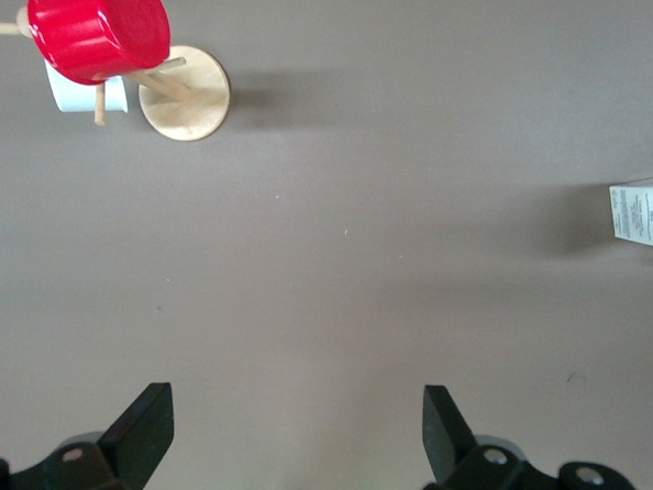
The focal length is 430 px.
Is the surface at (498, 284) nearer to the point the photo was taken from than the surface at (48, 485)?
no
Please determine how far apart the surface at (93, 303) and the surface at (48, 485) are.
24.8 in
What distance is the surface at (379, 290) from the camera at?
24.3 in
Camera distance of the surface at (93, 303)?
25.5 in
How much distance separates the camera from the surface at (595, 216)?
23.0 in
Is the surface at (466, 148) out past 10 in from the camera?
yes
Distance of the surface at (610, 22) from the lens?
21.4 in
Give me the direct distance from the surface at (610, 22) to the surface at (466, 148).
9.2 in
